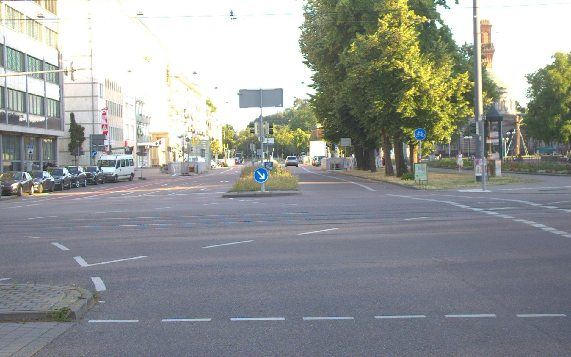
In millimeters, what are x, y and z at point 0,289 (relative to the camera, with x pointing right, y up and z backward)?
(-3263, -1316, -11748)

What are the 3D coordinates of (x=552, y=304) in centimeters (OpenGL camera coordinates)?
(292, -140, -1107)

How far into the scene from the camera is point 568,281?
12.9 meters

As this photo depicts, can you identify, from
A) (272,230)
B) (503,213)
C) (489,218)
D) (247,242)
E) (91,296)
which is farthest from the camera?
(503,213)

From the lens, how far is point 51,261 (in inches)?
630

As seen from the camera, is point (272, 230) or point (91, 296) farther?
point (272, 230)

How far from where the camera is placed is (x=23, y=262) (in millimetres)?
16044

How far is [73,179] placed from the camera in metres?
72.3

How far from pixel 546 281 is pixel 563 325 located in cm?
339

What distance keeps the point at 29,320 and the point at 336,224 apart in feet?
43.1

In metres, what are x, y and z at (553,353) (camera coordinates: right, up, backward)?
(2.18, -1.44, -8.26)

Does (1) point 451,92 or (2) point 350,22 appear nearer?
(1) point 451,92

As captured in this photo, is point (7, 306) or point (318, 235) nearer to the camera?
point (7, 306)

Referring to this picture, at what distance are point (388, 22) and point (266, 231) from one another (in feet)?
160

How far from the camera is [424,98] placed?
6064cm

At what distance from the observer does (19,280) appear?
13733mm

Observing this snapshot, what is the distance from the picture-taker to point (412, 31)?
5795cm

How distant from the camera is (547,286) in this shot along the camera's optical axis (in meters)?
12.5

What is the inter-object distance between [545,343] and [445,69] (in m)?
52.8

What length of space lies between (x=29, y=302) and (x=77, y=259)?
536 centimetres

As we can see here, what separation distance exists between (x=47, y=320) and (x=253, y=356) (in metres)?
2.60

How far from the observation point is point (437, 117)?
57.7 meters

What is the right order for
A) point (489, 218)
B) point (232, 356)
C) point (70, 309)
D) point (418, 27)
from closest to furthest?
point (232, 356)
point (70, 309)
point (489, 218)
point (418, 27)
